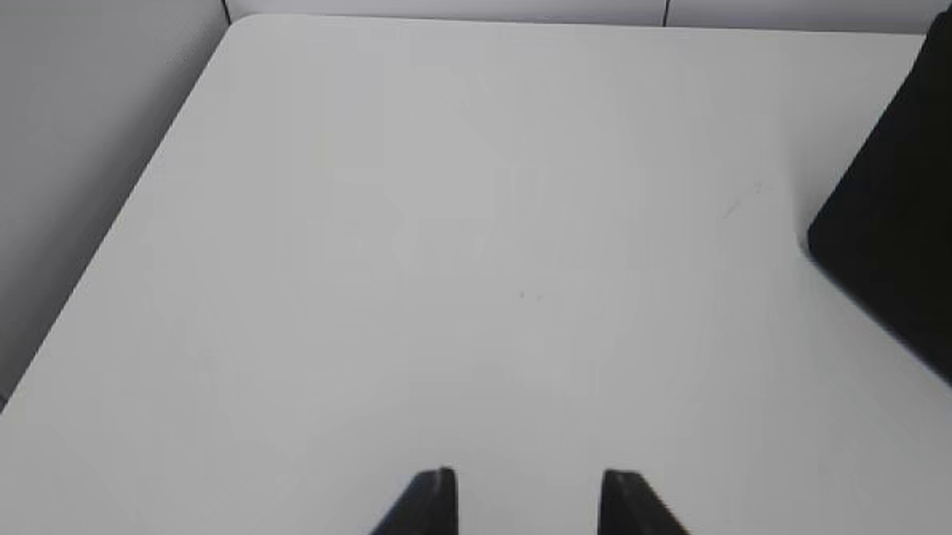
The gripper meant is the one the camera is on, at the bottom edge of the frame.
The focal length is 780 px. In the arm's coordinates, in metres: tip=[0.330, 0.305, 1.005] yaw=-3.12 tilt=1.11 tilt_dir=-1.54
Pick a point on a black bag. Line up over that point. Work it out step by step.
Black bag: pixel (943, 203)
Where the gripper would land: below the image
Offset right in the image ≈ 0.214 m
Offset up in the image ≈ 0.258 m
Image right, in the arm's axes = (cos(yaw), sin(yaw)) = (cos(-3.12), sin(-3.12)) = (-1.000, -0.022)
Image up, in the arm's axes = (-sin(yaw), cos(yaw)) = (0.022, -1.000)
Move = offset right · image right + offset up · image up = 0.214 · (-1.000, -0.022) + 0.258 · (0.022, -1.000) = (-0.208, -0.263) m
Target = tip + move = (0.330, 0.305) + (-0.208, -0.263) = (0.122, 0.042) m
Length of the move = √((-0.208)² + (-0.263)²) = 0.335 m
Lined up before moving (within 0.02 m)? 0.335 ≥ 0.02, so no
